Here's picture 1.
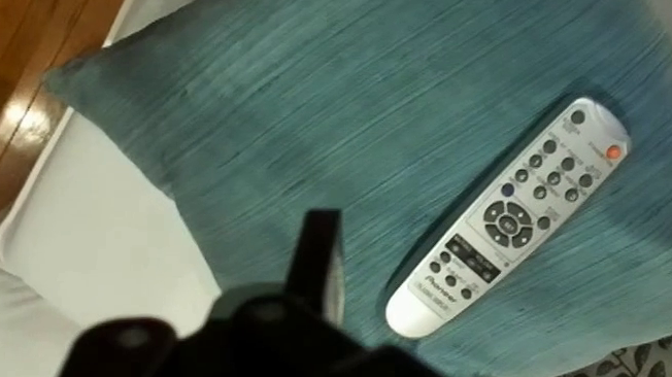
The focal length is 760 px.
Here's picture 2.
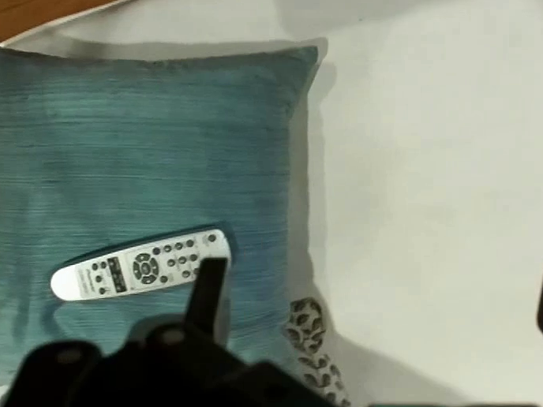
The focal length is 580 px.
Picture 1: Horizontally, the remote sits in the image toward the right.
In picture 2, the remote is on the left.
